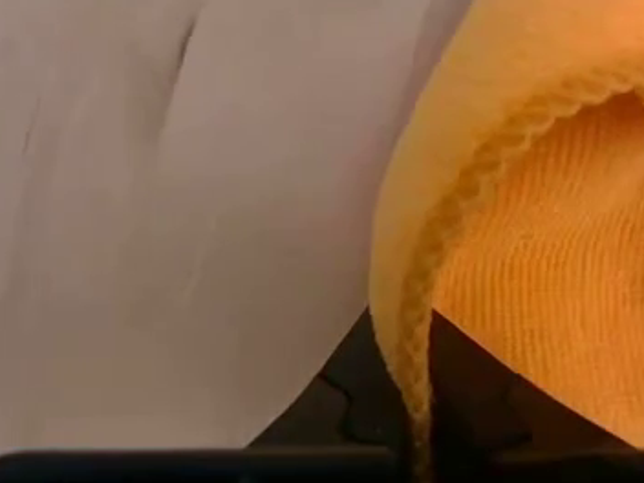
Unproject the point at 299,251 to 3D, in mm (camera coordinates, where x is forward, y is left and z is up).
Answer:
(121, 4, -2)

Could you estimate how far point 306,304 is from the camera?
0.121 metres

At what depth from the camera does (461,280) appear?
0.108 m

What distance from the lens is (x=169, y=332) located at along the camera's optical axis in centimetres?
11.9

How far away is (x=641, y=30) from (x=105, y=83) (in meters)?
0.097

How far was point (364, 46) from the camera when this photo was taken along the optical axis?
0.406 feet

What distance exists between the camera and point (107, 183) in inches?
4.66

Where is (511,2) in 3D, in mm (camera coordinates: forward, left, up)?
(93, -31, 38)

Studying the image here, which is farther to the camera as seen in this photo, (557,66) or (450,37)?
(450,37)

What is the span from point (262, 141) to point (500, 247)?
0.169ft

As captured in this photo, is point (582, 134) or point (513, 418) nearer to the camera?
point (513, 418)

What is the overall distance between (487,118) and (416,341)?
0.034 m

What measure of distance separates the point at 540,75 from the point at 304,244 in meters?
0.057

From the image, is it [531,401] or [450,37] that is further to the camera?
[450,37]

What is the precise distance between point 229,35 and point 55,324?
66mm

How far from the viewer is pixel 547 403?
0.068 meters

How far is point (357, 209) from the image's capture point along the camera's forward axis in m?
0.123

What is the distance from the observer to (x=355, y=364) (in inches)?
3.12

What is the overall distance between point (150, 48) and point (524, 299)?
8.9 cm

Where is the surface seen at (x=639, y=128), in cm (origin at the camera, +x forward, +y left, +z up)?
(11.1, -6.2, 2.2)

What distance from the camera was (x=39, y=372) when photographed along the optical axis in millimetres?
117
